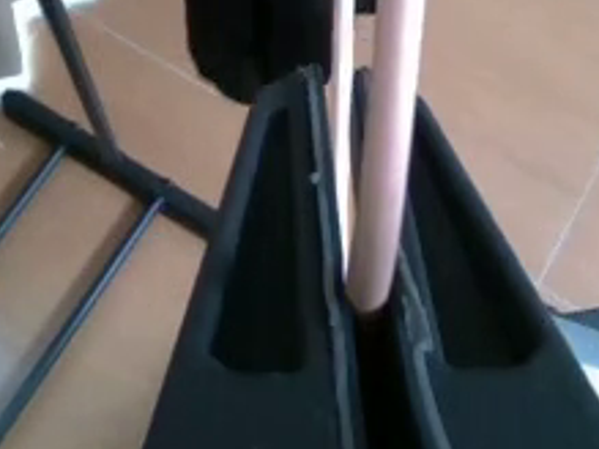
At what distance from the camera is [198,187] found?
1.24m

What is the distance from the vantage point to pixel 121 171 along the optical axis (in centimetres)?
122.1

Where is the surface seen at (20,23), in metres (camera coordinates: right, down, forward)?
(-0.408, -0.294, 1.267)

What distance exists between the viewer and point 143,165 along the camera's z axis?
123.0 cm

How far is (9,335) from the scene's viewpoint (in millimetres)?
1177

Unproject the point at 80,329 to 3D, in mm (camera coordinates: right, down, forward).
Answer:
(-289, 136, 1181)

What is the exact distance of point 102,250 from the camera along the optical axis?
1.21 meters

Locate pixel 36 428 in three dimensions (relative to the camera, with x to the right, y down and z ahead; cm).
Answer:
(-33.4, 25.6, 114.7)

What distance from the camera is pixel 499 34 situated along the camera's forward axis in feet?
4.45

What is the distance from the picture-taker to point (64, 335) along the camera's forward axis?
3.834 ft

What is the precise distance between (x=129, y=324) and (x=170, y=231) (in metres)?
0.14

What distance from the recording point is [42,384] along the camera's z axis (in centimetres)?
116.1

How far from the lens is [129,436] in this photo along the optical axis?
3.749ft
